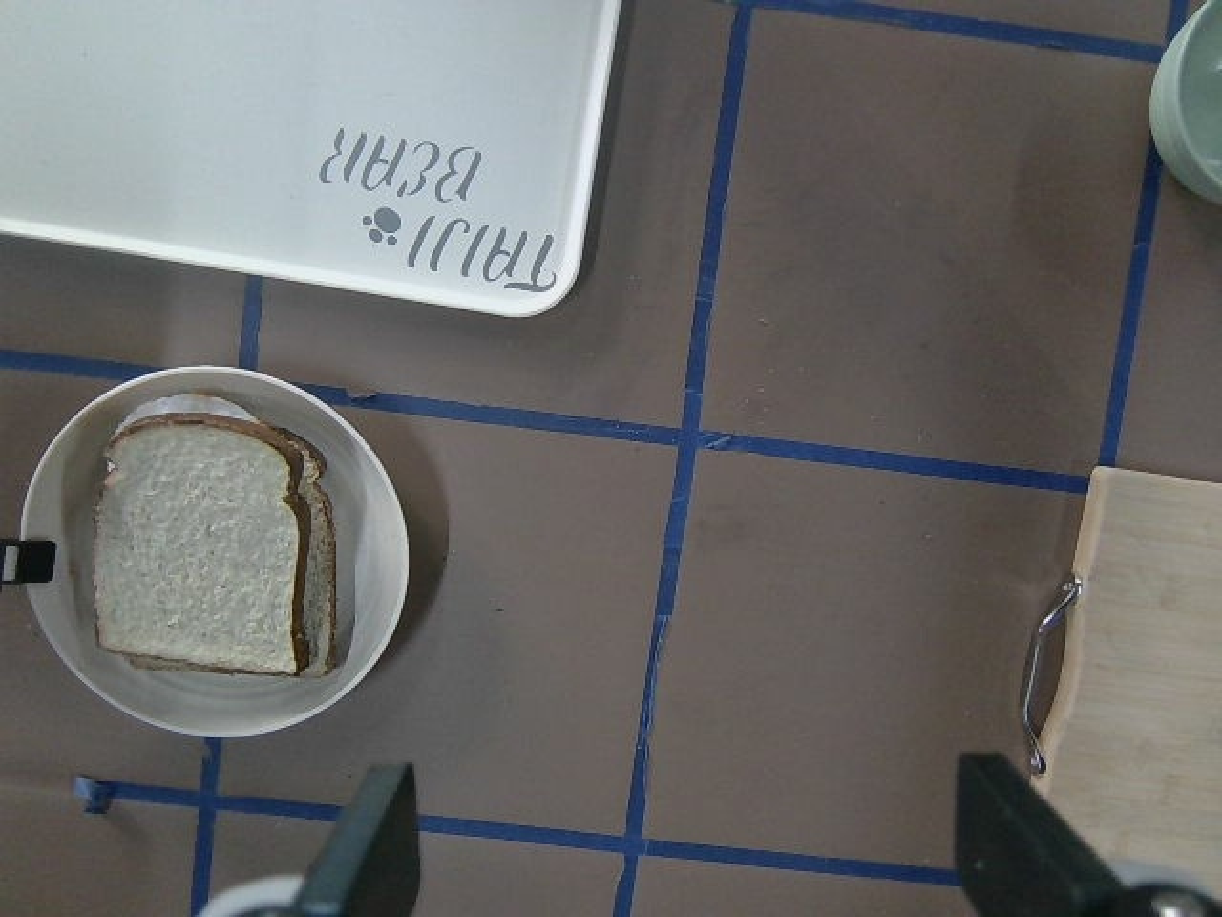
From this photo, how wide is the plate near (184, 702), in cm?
The physical width of the plate near (184, 702) comes out to 19.0 cm.
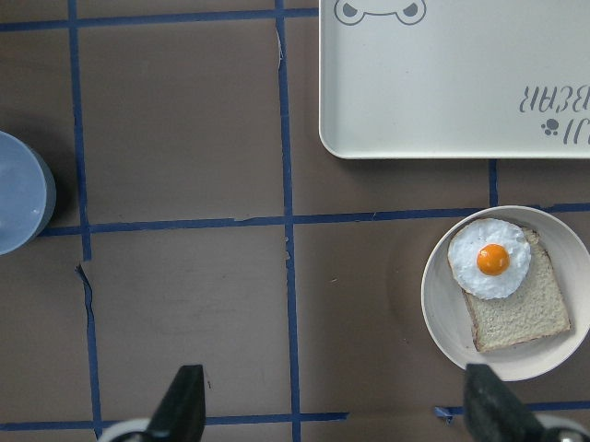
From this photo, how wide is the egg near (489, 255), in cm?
The physical width of the egg near (489, 255) comes out to 9.1 cm.
